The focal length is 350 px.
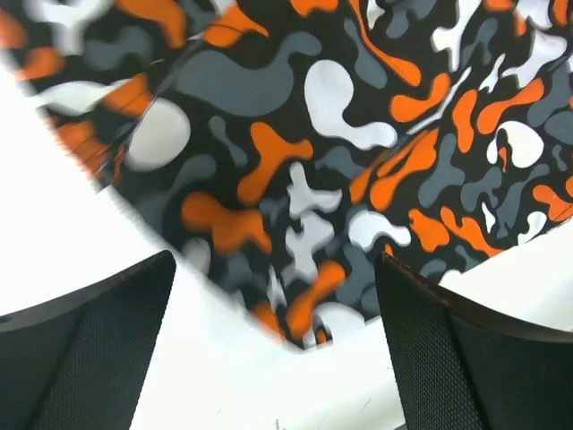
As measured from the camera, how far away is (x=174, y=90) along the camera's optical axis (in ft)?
0.702

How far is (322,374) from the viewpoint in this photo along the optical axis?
0.317 meters

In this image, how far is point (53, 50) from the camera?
7.65 inches

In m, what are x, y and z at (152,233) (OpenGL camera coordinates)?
(-0.090, -0.010, -0.236)

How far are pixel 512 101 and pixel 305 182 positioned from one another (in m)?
0.184

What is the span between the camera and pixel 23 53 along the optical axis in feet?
0.628

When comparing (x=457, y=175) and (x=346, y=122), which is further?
(x=457, y=175)

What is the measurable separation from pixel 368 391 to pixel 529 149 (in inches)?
10.38

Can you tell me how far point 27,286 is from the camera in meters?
0.228

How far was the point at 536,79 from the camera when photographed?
27.8cm

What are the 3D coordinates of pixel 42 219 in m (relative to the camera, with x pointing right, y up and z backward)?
(-0.153, -0.001, -0.219)

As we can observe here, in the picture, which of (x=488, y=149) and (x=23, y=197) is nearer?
(x=23, y=197)

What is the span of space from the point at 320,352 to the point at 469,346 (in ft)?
0.837

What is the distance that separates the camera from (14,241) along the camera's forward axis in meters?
0.218

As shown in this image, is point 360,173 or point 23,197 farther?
point 360,173

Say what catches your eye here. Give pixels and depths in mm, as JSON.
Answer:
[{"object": "printed hem", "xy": [295, 134], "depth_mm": 239}]

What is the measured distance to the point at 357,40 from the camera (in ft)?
0.763

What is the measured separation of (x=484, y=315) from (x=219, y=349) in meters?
0.237
